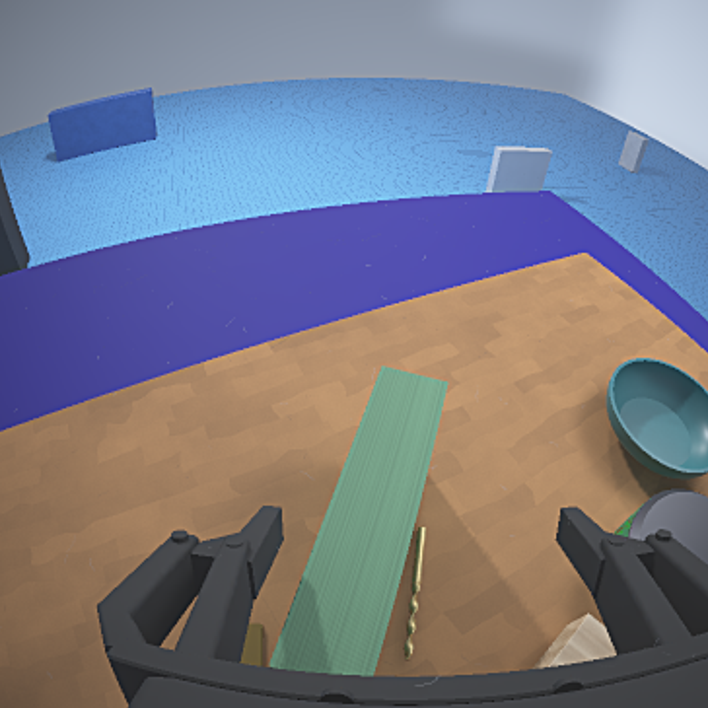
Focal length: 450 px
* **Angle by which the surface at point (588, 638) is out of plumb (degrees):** 89
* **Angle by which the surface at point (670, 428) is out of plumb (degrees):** 90
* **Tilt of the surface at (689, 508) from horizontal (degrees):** 0
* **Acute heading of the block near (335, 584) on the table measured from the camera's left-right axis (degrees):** 72
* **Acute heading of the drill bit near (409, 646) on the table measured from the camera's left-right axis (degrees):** 79
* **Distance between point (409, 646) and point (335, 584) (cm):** 7
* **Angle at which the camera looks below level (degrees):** 45
